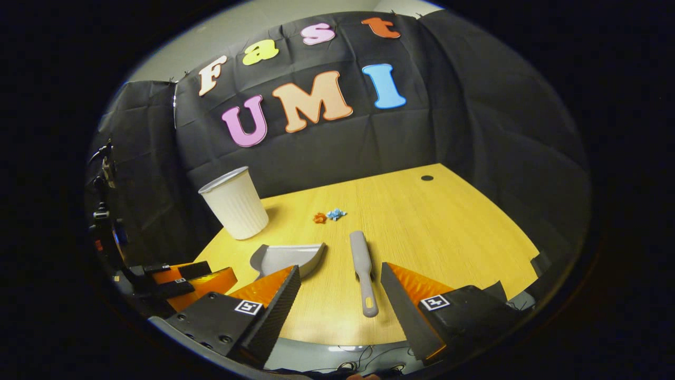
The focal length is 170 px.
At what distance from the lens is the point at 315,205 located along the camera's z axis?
74.5 centimetres

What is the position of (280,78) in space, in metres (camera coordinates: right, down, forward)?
(-0.320, -0.730, 0.685)

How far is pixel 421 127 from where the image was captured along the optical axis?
0.800 m

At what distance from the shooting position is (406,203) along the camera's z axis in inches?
23.24

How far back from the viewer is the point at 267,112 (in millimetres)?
774

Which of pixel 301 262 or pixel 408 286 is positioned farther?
pixel 301 262

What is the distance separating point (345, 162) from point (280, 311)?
0.870m

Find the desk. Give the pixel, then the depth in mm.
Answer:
[295,222], 629 mm

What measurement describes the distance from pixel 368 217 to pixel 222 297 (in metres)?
0.529

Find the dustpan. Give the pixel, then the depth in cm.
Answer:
(287, 258), 44.5 cm

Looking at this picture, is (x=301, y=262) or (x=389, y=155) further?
(x=389, y=155)

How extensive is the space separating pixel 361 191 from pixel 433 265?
0.508 m

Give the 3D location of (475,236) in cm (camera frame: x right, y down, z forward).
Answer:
(38.2, 13.2, 33.8)

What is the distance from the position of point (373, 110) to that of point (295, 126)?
427 millimetres

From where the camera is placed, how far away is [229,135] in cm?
82.0

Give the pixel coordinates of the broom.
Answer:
[362,266]

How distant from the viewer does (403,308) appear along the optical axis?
0.086 m

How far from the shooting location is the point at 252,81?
0.678 metres

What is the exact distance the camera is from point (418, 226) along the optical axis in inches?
18.37

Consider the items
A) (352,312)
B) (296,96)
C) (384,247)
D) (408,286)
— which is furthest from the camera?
(296,96)
